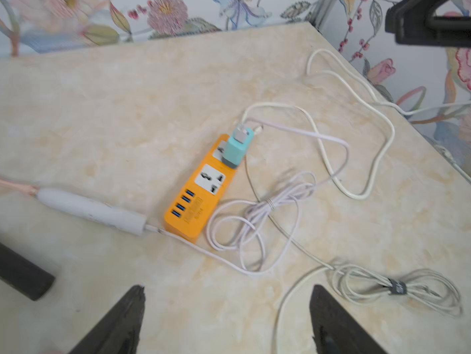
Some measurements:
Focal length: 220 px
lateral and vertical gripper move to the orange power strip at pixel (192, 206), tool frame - 4.5 cm left, 7.8 cm down
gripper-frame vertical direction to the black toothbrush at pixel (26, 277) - down
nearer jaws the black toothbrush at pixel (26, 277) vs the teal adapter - the teal adapter
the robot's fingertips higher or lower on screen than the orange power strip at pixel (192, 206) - lower
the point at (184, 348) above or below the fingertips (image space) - below
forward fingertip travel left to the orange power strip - 17.4 cm
